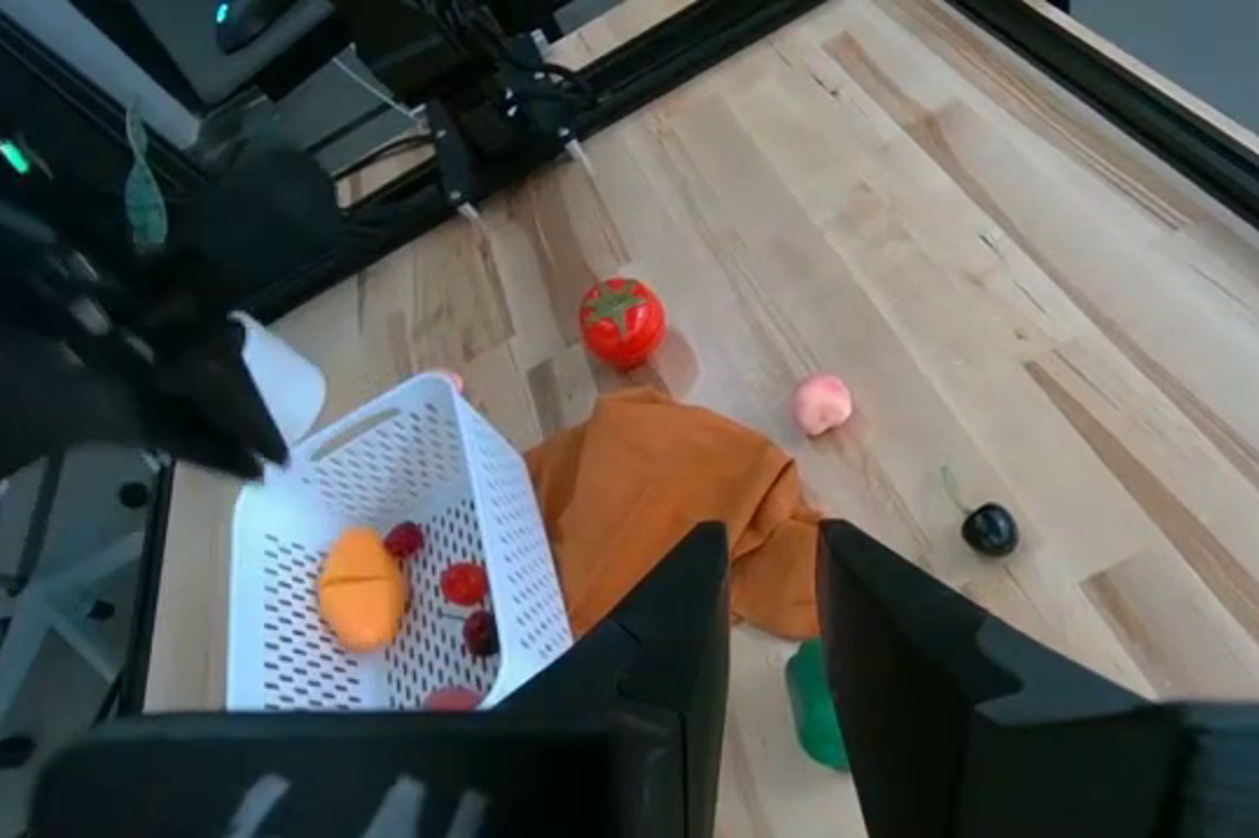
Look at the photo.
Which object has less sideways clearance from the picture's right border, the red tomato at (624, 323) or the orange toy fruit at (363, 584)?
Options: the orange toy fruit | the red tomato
the red tomato
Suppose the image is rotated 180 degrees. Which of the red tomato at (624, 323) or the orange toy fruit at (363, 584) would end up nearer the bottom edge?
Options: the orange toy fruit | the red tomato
the red tomato
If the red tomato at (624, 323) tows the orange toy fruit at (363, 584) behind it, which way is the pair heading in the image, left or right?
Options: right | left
right
